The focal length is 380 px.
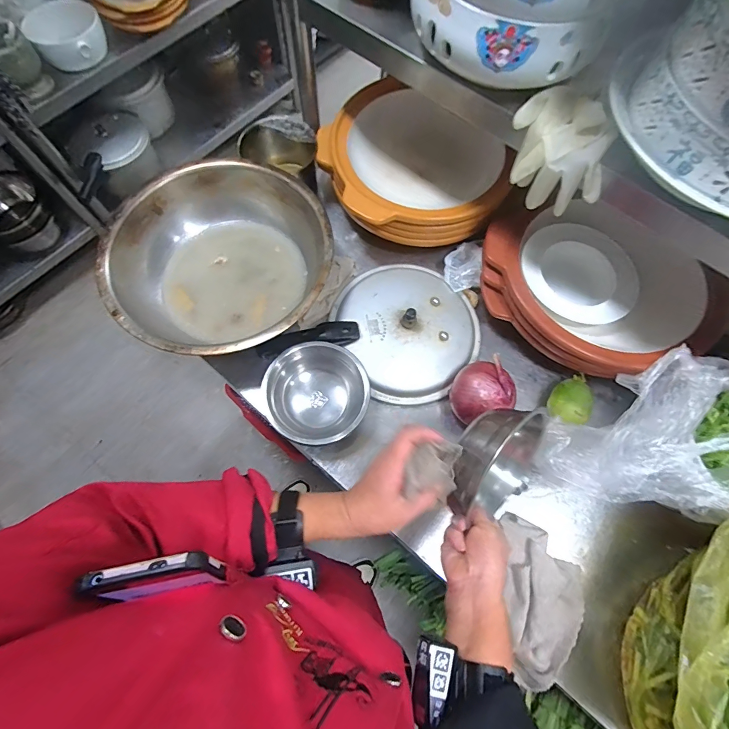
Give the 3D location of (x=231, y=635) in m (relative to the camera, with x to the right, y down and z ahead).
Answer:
(-0.079, 0.160, 0.223)

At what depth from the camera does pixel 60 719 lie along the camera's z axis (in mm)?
170

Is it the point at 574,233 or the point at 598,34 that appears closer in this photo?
the point at 598,34

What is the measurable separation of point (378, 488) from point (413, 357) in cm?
33.1

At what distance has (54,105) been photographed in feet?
4.038

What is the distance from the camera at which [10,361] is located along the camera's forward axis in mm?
1539

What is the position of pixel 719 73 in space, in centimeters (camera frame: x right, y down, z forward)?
(33.4, -27.4, 35.5)

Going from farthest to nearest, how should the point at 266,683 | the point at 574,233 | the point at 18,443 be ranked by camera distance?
the point at 18,443 > the point at 574,233 > the point at 266,683

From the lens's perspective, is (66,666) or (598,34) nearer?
(66,666)

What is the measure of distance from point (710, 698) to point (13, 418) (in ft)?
6.485

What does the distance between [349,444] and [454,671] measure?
37.3 centimetres

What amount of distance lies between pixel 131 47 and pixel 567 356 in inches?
68.68

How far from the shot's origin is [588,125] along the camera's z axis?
0.481 metres

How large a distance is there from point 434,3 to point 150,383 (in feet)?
4.971

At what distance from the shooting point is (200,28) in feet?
5.039

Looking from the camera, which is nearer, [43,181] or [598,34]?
[598,34]

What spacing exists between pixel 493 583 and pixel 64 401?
5.552 ft

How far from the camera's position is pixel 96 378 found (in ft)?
4.992

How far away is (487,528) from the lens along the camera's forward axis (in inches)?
17.32

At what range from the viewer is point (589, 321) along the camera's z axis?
2.175 feet

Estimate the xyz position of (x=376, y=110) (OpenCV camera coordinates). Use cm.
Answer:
(2.3, -49.2, 72.9)

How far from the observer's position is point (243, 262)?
75.0 cm

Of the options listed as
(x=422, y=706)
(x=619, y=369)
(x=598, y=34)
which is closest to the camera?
(x=422, y=706)
